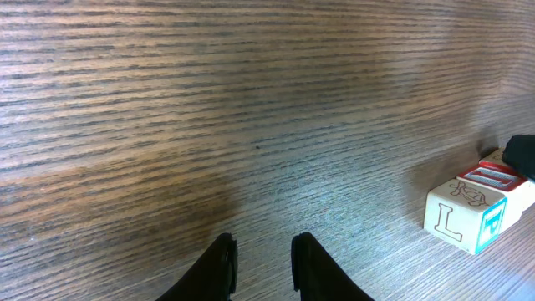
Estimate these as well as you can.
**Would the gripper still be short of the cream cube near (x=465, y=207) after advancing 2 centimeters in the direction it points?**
yes

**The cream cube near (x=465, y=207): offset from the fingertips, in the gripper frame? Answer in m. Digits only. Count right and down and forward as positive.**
[0.113, 0.024, 0.053]

